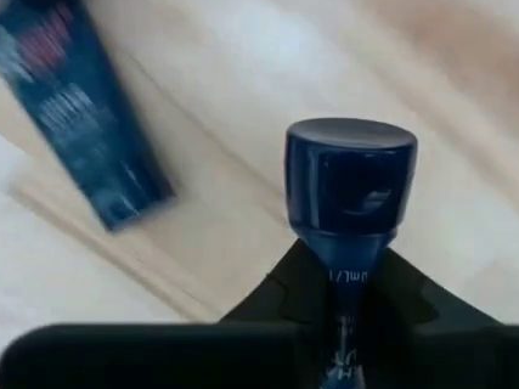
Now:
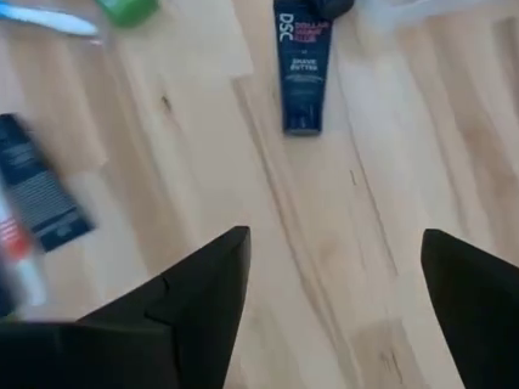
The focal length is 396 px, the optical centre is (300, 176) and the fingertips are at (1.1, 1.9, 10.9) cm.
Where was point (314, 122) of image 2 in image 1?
[148, 191]
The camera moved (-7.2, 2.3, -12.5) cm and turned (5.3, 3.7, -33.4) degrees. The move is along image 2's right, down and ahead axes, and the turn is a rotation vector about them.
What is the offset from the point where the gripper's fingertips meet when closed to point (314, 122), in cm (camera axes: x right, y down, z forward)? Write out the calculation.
Match in image 1: (148, 191)
Lens distortion: small
Without the rotation = (148, 191) rotated by (-5.3, -3.7, 33.4) degrees = (127, 131)
Parallax in x = 127 - 314 = -187 px
Pixels from centre = 127 - 300 = -173 px
Depth = (focal length * move right - pixels from centre * move ahead) / parallax = (396 * (-7.2) - (-173) * (-12.5)) / (-187) = (-2851.2 - 2162.5) / (-187) = -5013.7 / (-187) = 26.8 cm
Right of the camera = (x - centre x) * depth / focal length = (314 - 300) * 26.8 / 396 = 0.9 cm
Down from the camera = (y - centre y) * depth / focal length = (122 - 176) * 26.8 / 396 = -3.7 cm
From the fingertips = (right, down, depth) - fingertips = (0.9, -3.7, 26.8) - (1.1, 1.9, 10.9) = (-0.2, -5.6, 15.9) cm
Between the fingers? no
